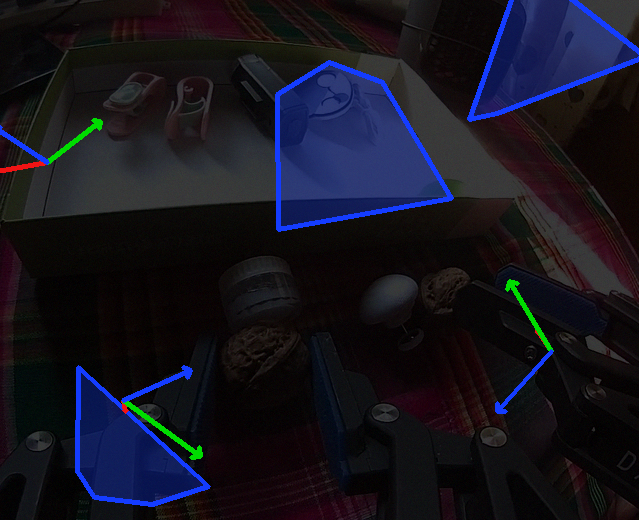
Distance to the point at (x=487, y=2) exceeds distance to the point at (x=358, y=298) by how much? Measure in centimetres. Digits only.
7.5
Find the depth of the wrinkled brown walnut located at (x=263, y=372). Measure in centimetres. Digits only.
10.3
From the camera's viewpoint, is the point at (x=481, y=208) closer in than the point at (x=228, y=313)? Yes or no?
no
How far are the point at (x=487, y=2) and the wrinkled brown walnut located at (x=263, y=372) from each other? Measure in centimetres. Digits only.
33.2
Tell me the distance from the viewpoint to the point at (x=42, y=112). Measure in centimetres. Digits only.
12.4
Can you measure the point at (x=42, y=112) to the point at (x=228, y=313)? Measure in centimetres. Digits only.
13.2
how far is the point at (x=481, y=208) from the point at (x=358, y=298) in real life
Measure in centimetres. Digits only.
8.5
